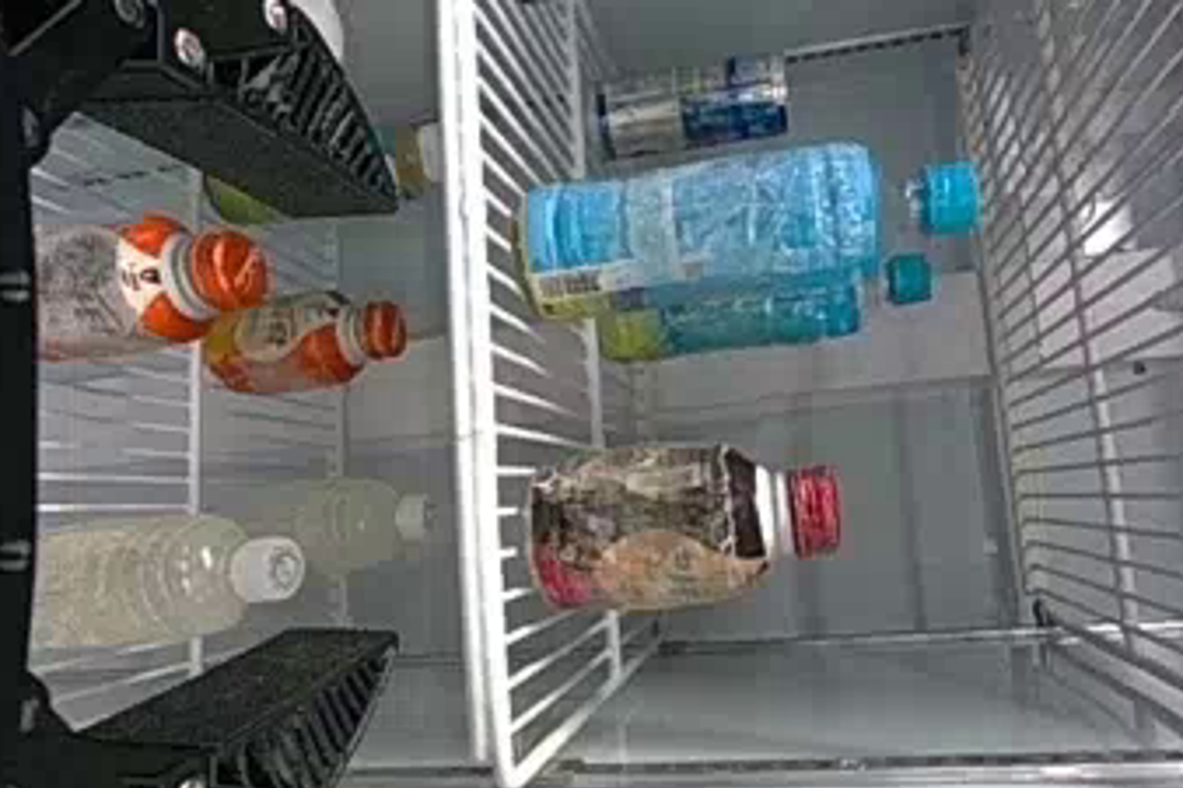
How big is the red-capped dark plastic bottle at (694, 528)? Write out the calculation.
Real size: about 12.6 cm
Edge pixels: (530, 528), (838, 528)
Size in pixels = 838 - 530 = 308 px
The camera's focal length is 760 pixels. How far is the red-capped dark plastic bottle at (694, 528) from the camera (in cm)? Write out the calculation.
Depth = focal length * real size / size in pixels = 760 * 12.6 / 308 = 31.1 cm
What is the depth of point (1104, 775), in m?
0.272
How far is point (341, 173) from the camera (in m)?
0.156
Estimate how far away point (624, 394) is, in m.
0.596
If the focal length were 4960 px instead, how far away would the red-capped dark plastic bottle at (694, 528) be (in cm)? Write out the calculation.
Depth = focal length * real size / size in pixels = 4960 * 12.6 / 308 = 202.9 cm
